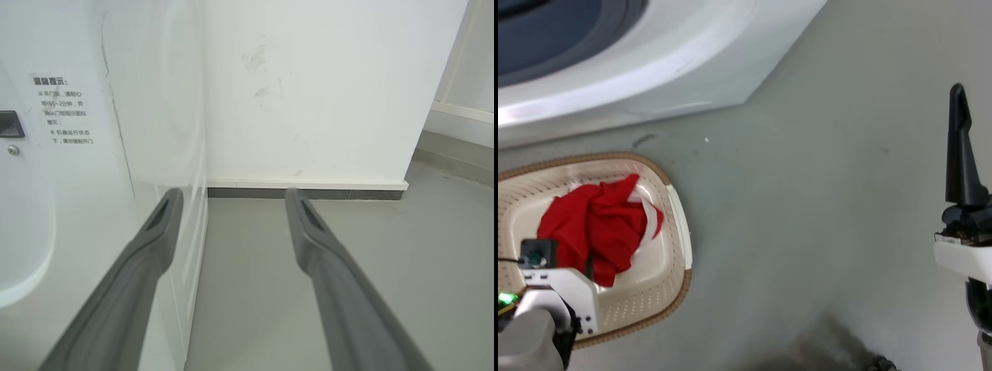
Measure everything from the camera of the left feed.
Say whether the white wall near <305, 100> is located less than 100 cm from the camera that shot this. Yep.
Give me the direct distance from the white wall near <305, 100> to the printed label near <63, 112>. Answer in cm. 71.7
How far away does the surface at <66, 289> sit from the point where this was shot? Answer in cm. 27.3
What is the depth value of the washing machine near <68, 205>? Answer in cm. 21.1
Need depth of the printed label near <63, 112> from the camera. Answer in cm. 16.9
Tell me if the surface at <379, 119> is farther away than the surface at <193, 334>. Yep.
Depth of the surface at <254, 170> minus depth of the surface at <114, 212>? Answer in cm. 69.1
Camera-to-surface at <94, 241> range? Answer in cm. 23.4
